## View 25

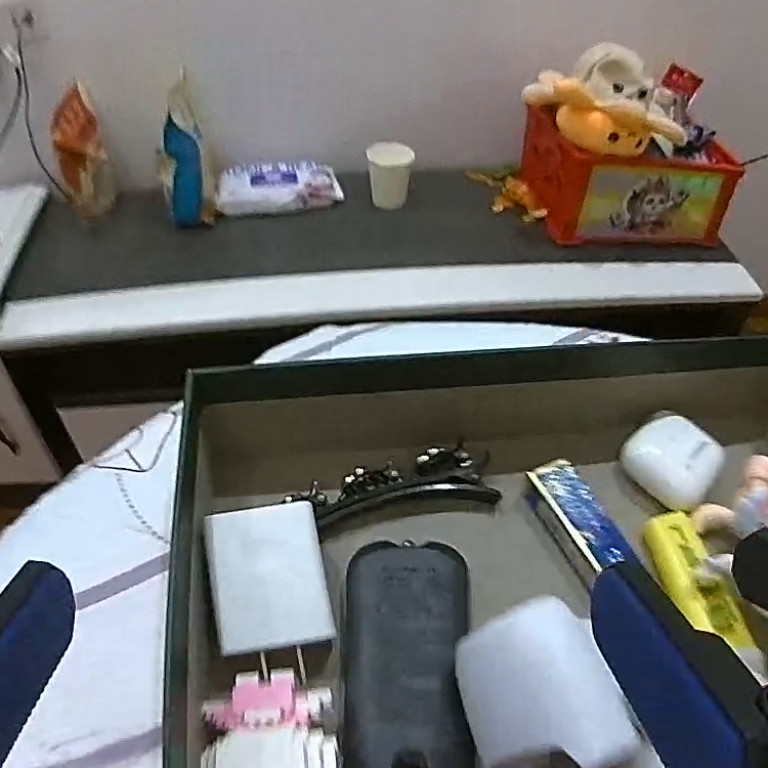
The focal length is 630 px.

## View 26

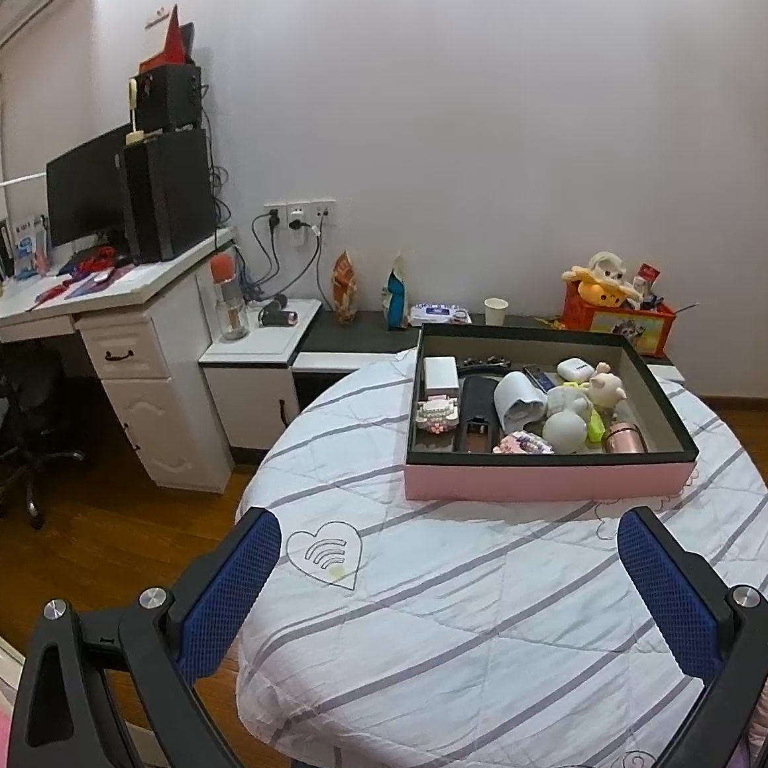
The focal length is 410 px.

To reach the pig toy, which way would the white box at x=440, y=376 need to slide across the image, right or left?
right
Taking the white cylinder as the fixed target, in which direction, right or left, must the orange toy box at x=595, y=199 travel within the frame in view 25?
left
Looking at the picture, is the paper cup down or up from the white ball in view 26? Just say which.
up
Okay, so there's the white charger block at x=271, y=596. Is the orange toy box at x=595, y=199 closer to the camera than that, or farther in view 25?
farther
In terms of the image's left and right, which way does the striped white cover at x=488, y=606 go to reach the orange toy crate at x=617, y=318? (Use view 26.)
right
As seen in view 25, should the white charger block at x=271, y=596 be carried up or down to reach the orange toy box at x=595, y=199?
up
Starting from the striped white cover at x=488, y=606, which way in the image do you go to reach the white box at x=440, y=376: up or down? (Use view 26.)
up
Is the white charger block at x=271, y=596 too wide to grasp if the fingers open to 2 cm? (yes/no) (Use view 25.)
Yes
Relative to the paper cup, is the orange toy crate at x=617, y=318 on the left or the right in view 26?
right
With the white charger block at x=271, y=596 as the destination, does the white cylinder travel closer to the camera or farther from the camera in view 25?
closer
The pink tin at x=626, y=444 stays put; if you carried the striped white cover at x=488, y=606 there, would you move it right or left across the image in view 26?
right
